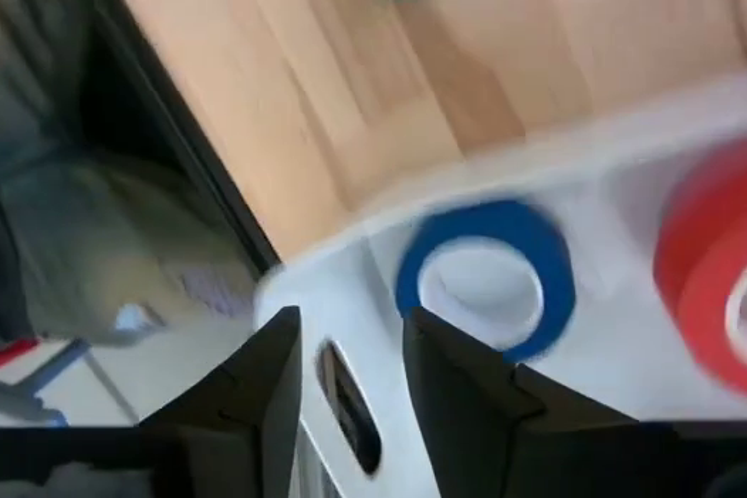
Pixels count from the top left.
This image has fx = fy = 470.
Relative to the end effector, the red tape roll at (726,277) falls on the right.
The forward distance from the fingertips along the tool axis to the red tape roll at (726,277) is 0.7 cm.
